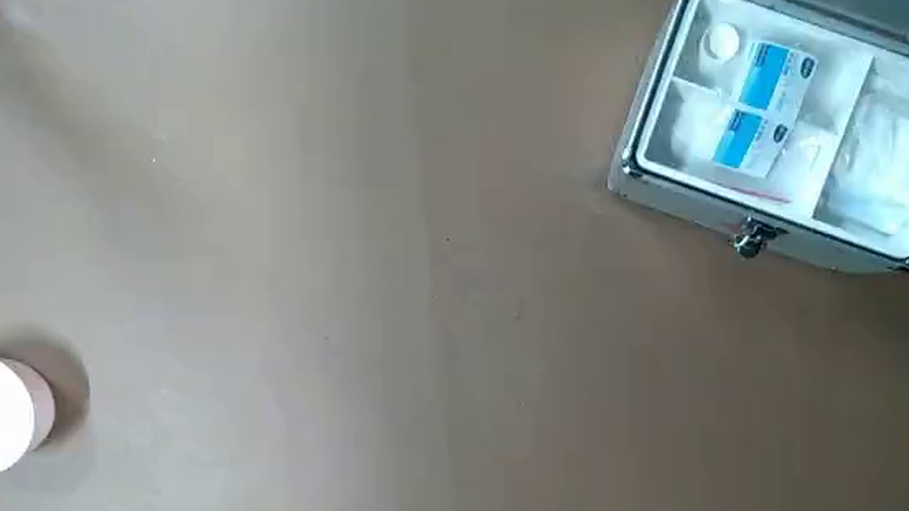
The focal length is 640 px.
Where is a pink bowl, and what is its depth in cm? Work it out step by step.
Location: (5, 416)
Opposite edges: (16, 361), (16, 462)
Size in pixels = 462 - 361 = 101 px
Real size ≈ 9.9 cm
Distance from the camera = focal length × real size / size in pixels = 640 × 9.9 / 101 = 62.7 cm
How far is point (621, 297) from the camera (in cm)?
61.6
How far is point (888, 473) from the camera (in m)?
0.622
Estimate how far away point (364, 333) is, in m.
0.631
